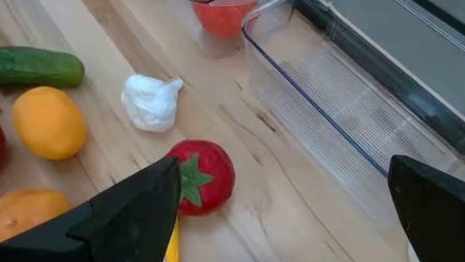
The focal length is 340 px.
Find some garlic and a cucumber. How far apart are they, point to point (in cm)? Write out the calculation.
Garlic: pixel (152, 101), depth ~ 32.8 cm
Cucumber: pixel (2, 67), depth ~ 35.5 cm
Difference in the image plane ~ 17.0 cm
Depth difference = 35.5 - 32.8 = 2.7 cm
Distance = sqrt(difference in the image plane**2 + depth difference**2) = sqrt(17.0**2 + 2.7**2) = 17.2 cm
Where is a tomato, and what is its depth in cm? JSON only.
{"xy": [199, 175], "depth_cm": 27.5}
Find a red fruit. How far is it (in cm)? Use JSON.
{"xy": [220, 4], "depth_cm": 32.9}
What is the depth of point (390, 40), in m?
0.40
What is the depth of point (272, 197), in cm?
33.4
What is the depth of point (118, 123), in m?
0.36
